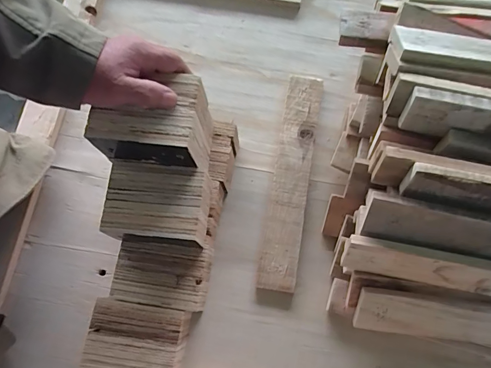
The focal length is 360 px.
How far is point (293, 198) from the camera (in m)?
0.576
